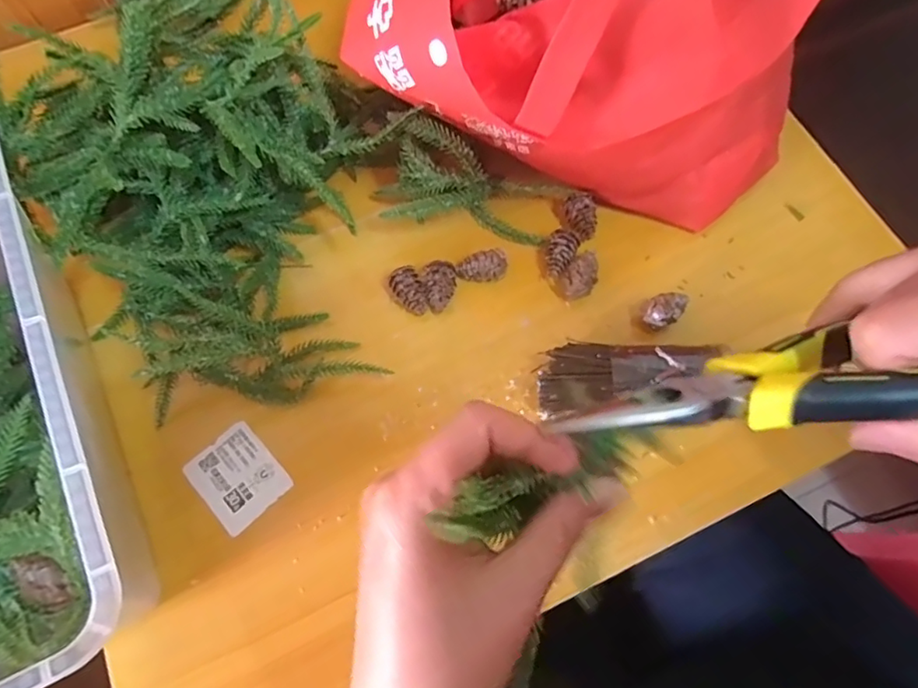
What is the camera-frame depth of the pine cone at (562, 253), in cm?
40.2
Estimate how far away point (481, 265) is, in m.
0.39
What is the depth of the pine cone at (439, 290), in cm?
39.7
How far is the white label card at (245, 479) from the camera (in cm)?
36.4
